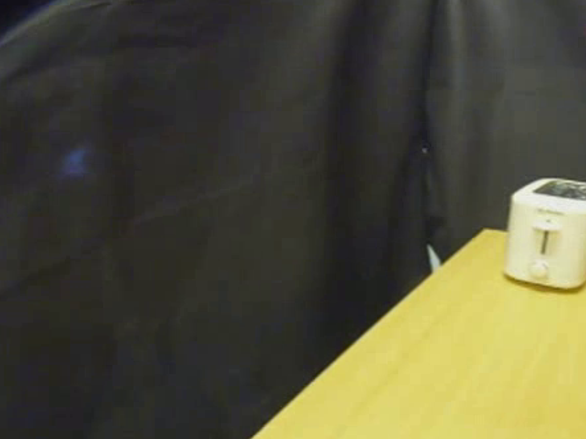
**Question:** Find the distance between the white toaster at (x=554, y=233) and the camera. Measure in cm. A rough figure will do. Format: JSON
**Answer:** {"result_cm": 49}

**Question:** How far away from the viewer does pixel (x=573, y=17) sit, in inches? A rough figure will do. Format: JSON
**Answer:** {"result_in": 23}

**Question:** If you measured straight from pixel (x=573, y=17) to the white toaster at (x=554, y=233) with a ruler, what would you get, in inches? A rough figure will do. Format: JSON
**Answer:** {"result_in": 19}

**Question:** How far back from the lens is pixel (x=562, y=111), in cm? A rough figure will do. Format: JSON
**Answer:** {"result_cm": 63}

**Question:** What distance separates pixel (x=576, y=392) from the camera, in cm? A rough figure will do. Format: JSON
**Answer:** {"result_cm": 32}

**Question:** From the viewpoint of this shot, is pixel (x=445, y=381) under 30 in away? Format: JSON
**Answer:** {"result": true}

